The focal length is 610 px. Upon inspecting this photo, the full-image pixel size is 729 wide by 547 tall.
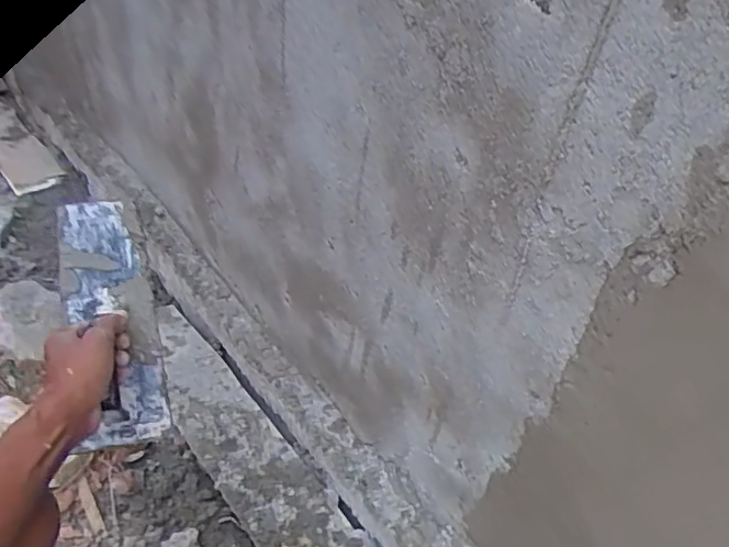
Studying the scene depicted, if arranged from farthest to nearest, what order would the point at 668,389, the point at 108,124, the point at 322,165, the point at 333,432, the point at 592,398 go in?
1. the point at 108,124
2. the point at 333,432
3. the point at 322,165
4. the point at 592,398
5. the point at 668,389

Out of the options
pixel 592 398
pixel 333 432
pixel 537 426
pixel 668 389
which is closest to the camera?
pixel 668 389

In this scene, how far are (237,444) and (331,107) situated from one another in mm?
617

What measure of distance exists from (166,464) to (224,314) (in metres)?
0.28

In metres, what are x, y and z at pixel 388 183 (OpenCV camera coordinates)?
(0.024, -0.089, 0.615)

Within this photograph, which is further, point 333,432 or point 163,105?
point 163,105

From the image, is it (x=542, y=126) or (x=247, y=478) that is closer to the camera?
(x=542, y=126)

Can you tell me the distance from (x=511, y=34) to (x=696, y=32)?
133 millimetres

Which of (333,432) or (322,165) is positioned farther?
(333,432)

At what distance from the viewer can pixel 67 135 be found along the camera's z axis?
5.010 feet

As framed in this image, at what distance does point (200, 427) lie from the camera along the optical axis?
41.02 inches

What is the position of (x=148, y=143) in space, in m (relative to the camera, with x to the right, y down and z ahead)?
(-0.412, -0.249, 1.174)

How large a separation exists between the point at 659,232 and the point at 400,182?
10.27 inches

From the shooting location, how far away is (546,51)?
1.384 ft

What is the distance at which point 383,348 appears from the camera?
0.74 metres

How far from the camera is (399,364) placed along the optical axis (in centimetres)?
72.7

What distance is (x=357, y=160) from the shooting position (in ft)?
2.08

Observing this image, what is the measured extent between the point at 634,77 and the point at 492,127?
0.409 feet

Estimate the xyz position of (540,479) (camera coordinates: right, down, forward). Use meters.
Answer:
(0.169, 0.198, 0.590)

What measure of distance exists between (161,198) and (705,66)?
107.5 cm

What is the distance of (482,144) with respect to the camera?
1.634ft

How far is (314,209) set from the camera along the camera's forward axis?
762mm

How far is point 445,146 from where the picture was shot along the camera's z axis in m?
0.53
